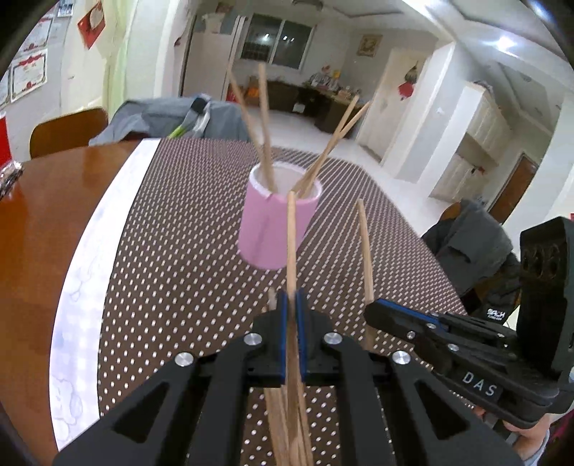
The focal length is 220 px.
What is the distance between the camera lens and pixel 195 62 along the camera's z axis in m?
2.232

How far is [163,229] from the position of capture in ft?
0.884

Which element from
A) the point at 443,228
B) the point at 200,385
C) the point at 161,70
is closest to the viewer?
the point at 200,385

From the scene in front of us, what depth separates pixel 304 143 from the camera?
2.703 meters

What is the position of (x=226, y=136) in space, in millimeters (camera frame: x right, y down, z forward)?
(-183, -302, 580)

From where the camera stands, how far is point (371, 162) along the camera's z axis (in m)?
2.986

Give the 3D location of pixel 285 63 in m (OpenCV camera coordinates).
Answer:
(-0.066, -3.540, 3.385)

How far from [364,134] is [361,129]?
0.118 meters

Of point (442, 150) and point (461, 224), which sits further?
point (442, 150)

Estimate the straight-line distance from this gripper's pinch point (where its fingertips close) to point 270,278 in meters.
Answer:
0.138

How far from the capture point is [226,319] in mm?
213

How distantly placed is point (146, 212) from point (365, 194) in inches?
18.27

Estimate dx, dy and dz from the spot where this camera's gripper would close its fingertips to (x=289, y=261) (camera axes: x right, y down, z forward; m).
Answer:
(0.001, -0.021, 0.006)

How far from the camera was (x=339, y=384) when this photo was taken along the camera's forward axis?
5.9 centimetres

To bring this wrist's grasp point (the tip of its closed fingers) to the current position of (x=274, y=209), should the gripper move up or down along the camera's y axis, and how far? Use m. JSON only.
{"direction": "up", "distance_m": 0.064}

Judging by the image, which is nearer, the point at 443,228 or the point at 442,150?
the point at 443,228

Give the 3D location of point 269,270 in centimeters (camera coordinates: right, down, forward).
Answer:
(-2.4, 3.9, 27.5)

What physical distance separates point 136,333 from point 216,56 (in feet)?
11.778

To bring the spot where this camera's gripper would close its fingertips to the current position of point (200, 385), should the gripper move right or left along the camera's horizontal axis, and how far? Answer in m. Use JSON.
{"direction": "left", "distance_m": 0.031}

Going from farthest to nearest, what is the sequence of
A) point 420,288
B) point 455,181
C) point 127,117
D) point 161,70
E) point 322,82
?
point 322,82 > point 455,181 > point 161,70 > point 127,117 > point 420,288

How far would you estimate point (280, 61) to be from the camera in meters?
3.337

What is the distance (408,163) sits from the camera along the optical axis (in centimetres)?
266.5

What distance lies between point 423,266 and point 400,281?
0.311ft

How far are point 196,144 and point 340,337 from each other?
537 mm

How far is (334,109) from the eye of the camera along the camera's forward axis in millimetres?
3061

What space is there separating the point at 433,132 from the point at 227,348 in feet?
11.194

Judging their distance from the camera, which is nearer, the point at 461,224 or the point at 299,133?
the point at 461,224
